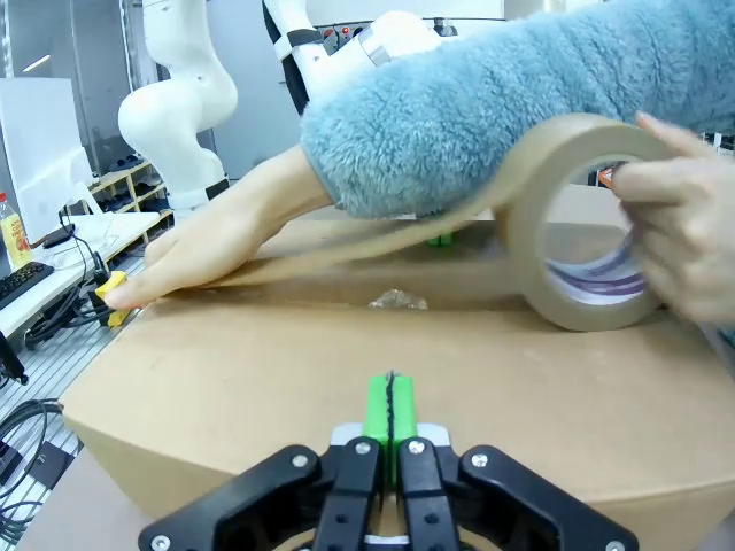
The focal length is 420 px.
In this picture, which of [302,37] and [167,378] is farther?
[302,37]

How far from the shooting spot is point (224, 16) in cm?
303.3

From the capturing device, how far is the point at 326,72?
459 mm

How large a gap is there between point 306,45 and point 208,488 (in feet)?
1.652

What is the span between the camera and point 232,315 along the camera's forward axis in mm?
236

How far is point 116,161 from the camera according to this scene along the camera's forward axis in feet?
9.159

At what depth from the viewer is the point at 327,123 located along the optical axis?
207 mm

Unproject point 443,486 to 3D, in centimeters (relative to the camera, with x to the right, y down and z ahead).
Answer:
(1.9, 5.0, 9.2)

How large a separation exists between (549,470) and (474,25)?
3852 millimetres

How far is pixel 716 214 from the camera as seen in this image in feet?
0.410

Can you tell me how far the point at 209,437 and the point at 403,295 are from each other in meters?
0.134

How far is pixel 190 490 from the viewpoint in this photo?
165mm

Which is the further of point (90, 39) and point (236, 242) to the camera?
point (90, 39)

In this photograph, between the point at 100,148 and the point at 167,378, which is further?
the point at 100,148

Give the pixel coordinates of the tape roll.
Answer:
(586, 224)

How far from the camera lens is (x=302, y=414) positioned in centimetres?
16.8

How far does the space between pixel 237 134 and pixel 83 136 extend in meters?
1.586

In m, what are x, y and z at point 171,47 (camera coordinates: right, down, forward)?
(-0.317, -0.384, 0.527)
